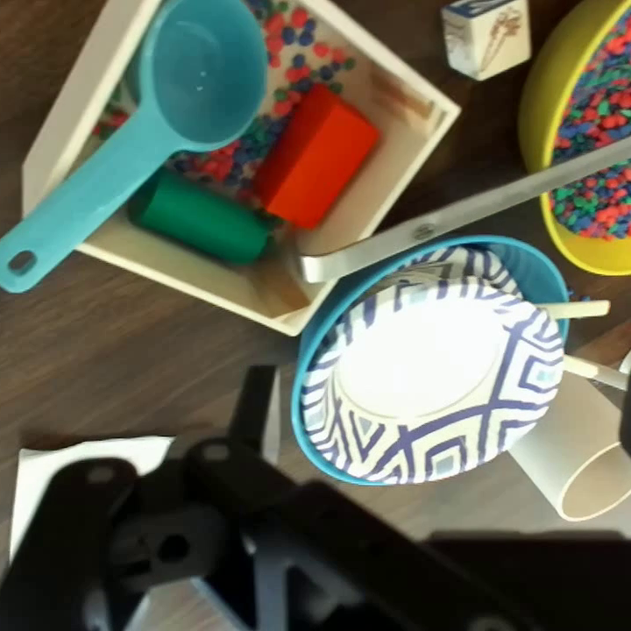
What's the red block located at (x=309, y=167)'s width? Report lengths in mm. about 38 mm
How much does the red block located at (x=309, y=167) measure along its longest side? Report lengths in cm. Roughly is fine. about 6 cm
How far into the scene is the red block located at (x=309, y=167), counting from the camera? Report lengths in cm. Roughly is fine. about 30 cm
